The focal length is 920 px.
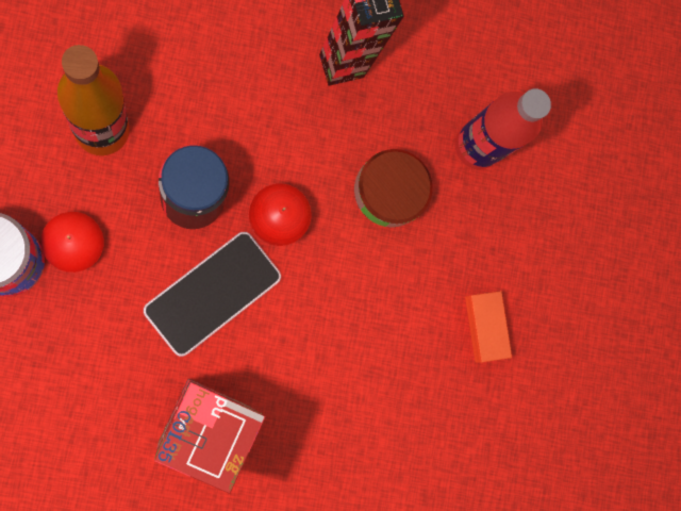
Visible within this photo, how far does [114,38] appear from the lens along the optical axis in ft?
3.372

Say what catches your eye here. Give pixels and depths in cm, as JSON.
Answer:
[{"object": "bottle", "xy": [93, 102], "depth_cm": 84.8}, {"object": "block", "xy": [488, 327], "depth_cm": 103.9}, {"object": "can", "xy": [393, 187], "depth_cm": 102.8}]

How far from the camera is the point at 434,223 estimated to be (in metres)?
1.068

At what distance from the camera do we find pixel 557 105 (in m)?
1.111

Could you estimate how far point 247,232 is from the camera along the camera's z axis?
102.9cm

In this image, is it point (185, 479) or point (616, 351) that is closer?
point (185, 479)

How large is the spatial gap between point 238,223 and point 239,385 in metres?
0.180

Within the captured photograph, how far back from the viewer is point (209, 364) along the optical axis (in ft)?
3.297

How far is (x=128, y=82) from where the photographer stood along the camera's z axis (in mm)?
1025

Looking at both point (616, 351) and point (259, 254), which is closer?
point (259, 254)

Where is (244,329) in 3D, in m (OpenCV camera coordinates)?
(-0.106, 0.081, 1.016)

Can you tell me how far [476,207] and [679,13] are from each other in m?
0.370

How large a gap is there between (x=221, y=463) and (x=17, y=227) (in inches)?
12.10

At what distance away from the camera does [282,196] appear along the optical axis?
979mm

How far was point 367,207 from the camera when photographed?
3.355ft

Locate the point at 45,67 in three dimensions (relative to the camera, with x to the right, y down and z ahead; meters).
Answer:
(-0.324, -0.206, 1.011)

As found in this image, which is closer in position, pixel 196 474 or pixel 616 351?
pixel 196 474

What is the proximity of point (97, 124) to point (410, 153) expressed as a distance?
0.348 metres
